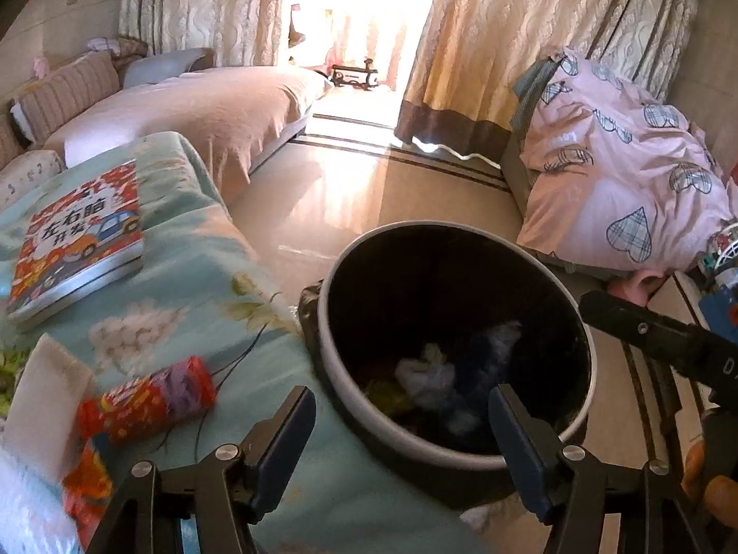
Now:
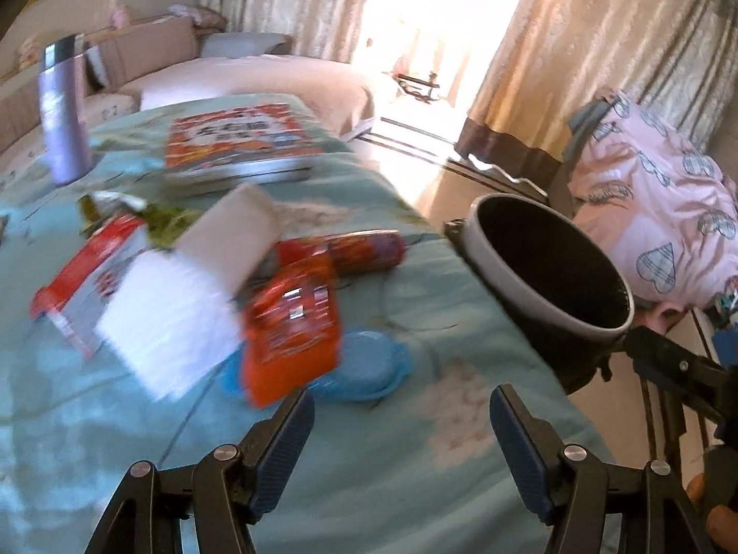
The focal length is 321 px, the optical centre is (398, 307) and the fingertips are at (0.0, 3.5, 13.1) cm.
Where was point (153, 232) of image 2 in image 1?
[6, 395]
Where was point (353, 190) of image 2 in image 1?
[183, 278]
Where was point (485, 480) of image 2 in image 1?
out of view
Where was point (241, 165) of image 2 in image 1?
[63, 284]
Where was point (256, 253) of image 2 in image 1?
[62, 428]
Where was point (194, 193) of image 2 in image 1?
[37, 324]
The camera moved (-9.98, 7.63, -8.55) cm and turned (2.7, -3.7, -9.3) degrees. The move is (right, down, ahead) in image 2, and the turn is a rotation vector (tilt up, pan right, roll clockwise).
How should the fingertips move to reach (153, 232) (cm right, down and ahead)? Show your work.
Match in image 1: (6, 395)
Lens distortion: too large to triangulate
Depth by eye: about 17.7 cm
Right of the camera: about -17.8 cm
Down from the camera: about -5.4 cm
Offset = (right, down, depth) - fingertips = (-17.8, -5.4, 17.7) - (0.0, 3.5, 13.1) = (-17.8, -8.9, 4.6) cm
Between the fingers? no
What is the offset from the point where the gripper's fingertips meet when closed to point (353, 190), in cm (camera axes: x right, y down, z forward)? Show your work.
Match in image 1: (183, 278)
Lens distortion: too large to triangulate
Depth by eye: about 29.4 cm
Right of the camera: about -4.4 cm
Down from the camera: about -11.3 cm
Offset = (right, down, depth) - fingertips = (-4.4, -11.3, 29.4) - (0.0, 3.5, 13.1) = (-4.4, -14.8, 16.3) cm
Between the fingers? no
